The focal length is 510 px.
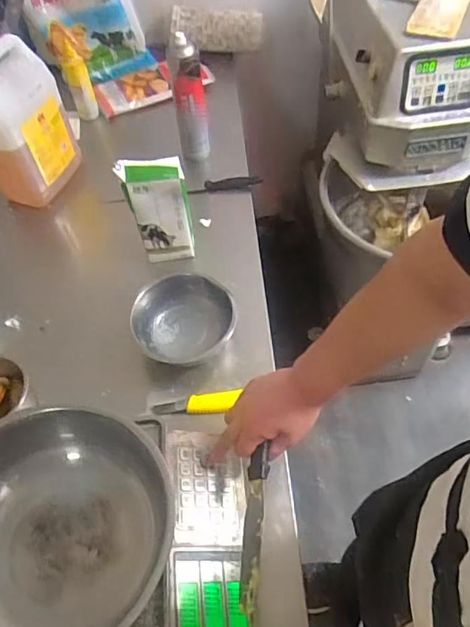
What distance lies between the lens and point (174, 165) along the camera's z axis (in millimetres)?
887

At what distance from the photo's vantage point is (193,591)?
0.622 meters

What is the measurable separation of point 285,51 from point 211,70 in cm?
24.7

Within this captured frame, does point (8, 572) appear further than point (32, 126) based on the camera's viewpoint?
No

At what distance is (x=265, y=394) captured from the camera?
69.4 centimetres

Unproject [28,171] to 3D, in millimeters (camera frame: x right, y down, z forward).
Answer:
(-423, -290, 1075)

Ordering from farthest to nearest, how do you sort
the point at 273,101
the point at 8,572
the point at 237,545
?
the point at 273,101
the point at 237,545
the point at 8,572

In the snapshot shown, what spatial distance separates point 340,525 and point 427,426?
19.30 inches

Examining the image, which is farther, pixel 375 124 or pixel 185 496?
pixel 375 124

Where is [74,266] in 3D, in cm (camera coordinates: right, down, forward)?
(-35.2, -10.3, 113.8)

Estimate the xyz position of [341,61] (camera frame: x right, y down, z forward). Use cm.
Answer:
(26.3, -61.9, 128.9)

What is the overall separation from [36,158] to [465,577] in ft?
3.362

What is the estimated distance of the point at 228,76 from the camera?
146.0cm

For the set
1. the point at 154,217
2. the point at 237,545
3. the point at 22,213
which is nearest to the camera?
the point at 237,545

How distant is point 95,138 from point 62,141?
0.236m

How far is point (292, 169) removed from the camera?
196.7 centimetres

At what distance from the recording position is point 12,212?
110.2 cm

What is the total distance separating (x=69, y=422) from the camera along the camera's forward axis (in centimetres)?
64.3

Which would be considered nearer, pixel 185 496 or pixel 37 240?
pixel 185 496

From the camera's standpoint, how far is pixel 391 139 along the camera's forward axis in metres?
1.140

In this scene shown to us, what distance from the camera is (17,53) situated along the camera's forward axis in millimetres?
919

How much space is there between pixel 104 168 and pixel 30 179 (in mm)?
210

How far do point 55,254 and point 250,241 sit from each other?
16.65 inches
